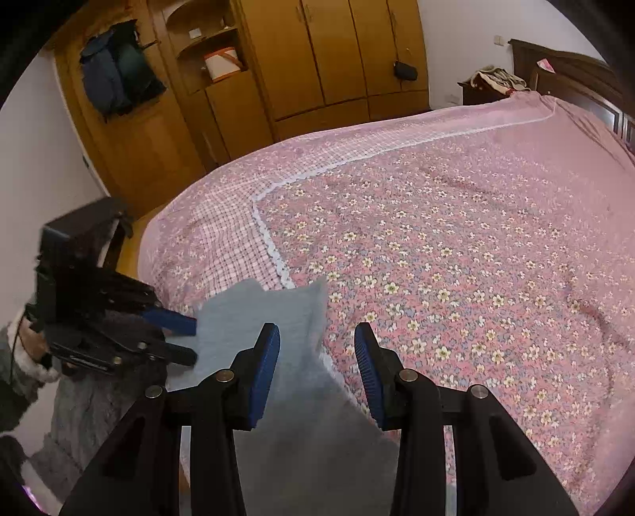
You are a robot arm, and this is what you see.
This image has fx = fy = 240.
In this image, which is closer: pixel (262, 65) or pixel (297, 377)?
pixel (297, 377)
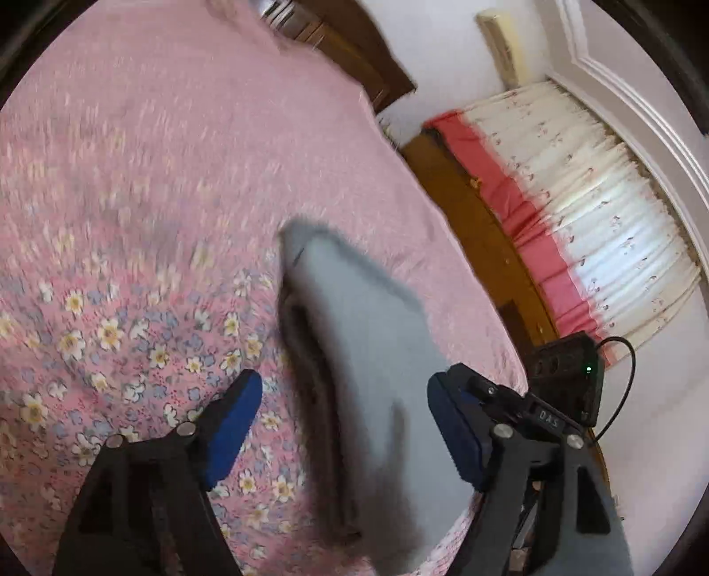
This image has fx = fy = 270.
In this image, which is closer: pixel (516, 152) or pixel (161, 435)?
pixel (161, 435)
